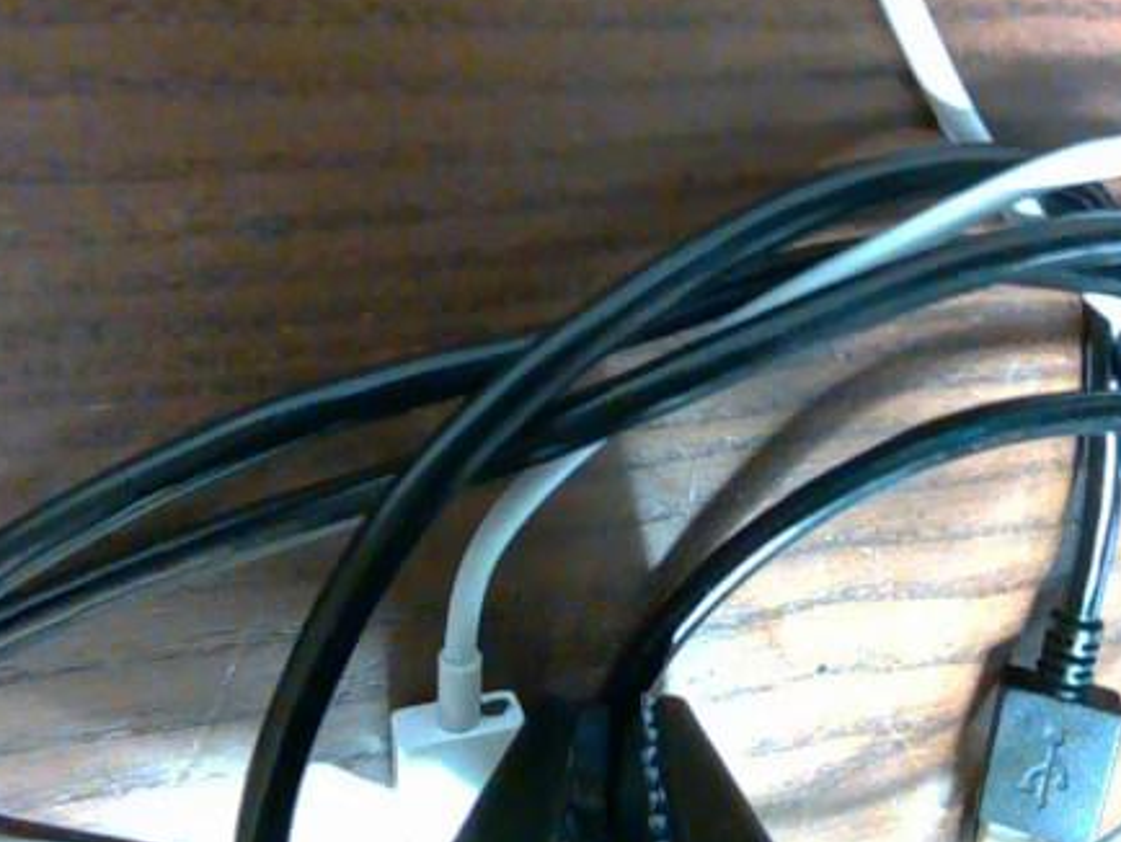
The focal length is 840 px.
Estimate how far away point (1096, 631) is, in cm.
11.0
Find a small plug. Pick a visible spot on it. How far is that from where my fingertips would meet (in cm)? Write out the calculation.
Where the fingertips would meet: at (605, 745), depth ≈ 9.5 cm
Small plug: at (1052, 752), depth ≈ 11.7 cm
Ahead = object depth - fingertip depth = 11.7 - 9.5 = 2.2 cm
Right of the fingertips ≈ 6.3 cm
Down from the fingertips ≈ 0.9 cm
Distance = √(ahead² + right² + down²) = √(2.2² + 6.3² + 0.9²) = 6.7 cm
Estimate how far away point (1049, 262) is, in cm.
7.9
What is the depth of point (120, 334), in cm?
6.6
